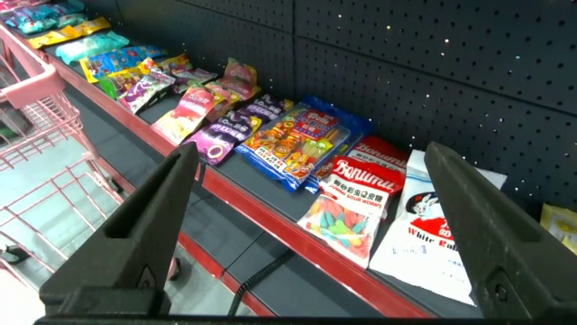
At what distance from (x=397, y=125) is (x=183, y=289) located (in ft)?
2.60

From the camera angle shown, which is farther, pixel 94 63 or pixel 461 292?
pixel 94 63

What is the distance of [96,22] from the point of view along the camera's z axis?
1.15 metres

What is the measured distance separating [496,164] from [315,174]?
0.33 m

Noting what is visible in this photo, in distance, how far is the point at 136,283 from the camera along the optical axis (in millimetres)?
74

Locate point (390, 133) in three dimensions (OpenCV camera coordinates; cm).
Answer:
(21.7, -6.6, 63.5)

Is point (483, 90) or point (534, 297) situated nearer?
point (534, 297)

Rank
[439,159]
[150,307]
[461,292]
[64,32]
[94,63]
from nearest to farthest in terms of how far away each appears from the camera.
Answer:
[150,307], [439,159], [461,292], [94,63], [64,32]

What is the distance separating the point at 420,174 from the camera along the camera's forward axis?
0.50m

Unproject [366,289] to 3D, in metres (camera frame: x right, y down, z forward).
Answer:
(0.117, 0.190, 0.453)

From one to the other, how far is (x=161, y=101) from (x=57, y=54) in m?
0.51

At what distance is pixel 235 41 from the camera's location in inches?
30.60

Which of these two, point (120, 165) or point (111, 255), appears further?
point (120, 165)

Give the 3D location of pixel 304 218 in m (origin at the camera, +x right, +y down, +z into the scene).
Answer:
(0.025, 0.092, 0.499)

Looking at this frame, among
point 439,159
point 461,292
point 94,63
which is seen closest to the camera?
point 439,159

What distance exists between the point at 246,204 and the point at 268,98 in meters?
0.30

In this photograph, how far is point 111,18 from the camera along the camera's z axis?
1150mm

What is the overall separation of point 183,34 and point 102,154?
631 millimetres

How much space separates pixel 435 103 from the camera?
53.8 cm

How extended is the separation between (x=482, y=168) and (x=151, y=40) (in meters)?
1.07

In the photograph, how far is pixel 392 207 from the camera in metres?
0.49

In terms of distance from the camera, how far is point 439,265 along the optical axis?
425 mm

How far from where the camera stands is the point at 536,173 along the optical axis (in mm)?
503
